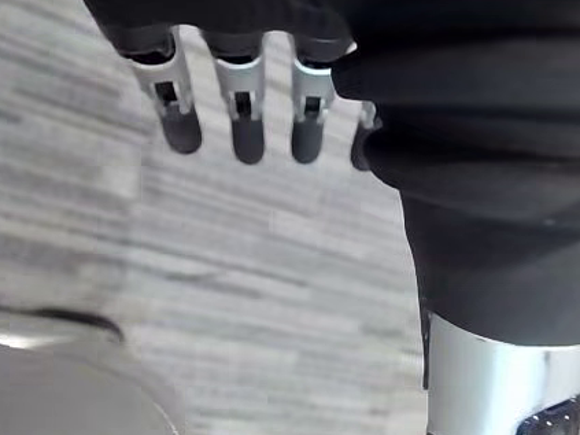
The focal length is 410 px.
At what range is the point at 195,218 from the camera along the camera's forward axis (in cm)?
59.3

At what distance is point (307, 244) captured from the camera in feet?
2.152

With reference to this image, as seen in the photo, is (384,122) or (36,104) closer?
(384,122)

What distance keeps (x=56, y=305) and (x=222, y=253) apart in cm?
22.7

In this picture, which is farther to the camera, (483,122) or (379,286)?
(379,286)

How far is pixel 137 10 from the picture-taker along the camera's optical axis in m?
0.094

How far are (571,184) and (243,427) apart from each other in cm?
66.0

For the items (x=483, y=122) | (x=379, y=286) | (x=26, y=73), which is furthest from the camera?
(x=379, y=286)

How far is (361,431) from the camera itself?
702mm

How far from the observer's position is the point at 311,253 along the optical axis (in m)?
0.660

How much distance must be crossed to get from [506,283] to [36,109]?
59.0cm

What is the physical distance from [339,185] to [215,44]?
55.8 cm

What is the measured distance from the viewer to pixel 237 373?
2.035 feet

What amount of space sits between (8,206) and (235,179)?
289 mm

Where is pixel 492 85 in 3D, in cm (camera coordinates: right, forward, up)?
(2.9, 6.2, 1.9)

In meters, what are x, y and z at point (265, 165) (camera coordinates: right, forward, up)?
(-0.037, 0.627, 0.077)

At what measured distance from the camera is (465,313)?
95 mm

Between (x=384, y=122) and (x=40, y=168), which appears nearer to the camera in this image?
(x=384, y=122)

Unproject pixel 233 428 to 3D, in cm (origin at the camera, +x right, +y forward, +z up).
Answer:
(-8.7, 62.0, -32.6)

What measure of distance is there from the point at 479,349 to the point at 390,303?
2.111 ft

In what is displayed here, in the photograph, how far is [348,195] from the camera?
679mm

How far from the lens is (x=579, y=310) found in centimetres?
8.6

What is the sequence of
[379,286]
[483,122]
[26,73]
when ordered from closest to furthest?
[483,122]
[26,73]
[379,286]
